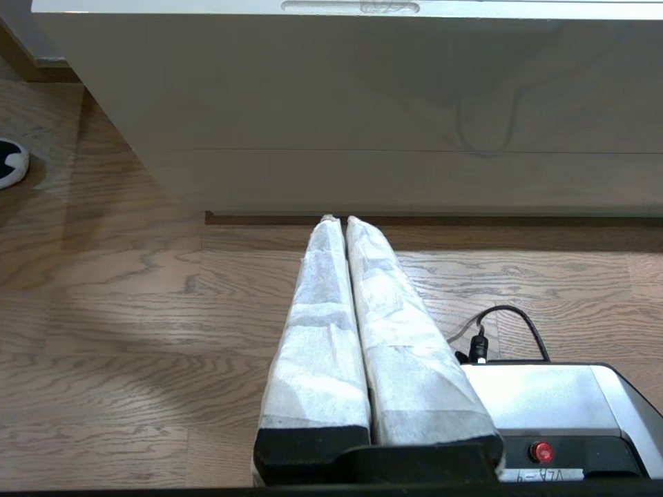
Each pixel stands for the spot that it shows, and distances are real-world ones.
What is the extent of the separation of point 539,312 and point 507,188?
1.059 feet

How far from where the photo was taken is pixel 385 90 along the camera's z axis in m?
0.517

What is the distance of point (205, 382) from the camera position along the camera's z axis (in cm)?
87.8

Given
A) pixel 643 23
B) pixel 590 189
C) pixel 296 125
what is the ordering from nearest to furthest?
pixel 643 23
pixel 296 125
pixel 590 189

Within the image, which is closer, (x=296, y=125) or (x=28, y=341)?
(x=296, y=125)

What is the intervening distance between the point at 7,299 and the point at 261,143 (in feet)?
2.242

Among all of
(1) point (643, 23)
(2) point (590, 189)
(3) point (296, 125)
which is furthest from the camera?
(2) point (590, 189)

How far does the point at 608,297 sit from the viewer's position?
0.986 m

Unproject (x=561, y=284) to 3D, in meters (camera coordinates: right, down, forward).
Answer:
(0.491, 0.077, 0.989)

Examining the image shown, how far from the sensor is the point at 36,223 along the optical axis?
3.087 feet

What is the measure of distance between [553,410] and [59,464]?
34.45 inches

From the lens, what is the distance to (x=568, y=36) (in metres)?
0.441

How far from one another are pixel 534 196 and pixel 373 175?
315 millimetres

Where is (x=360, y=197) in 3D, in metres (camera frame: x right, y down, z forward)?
(0.052, -0.093, 0.829)

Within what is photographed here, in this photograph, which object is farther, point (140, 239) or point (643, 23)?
point (140, 239)

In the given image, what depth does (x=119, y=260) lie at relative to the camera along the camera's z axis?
933mm

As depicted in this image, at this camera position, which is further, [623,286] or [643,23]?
[623,286]

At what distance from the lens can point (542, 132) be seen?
619mm

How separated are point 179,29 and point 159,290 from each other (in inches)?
24.74

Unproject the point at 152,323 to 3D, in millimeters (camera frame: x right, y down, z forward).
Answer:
(-368, 154, 901)

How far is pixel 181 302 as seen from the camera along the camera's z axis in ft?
3.014

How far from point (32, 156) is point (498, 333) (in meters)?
1.099

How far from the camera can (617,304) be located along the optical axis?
0.983 meters
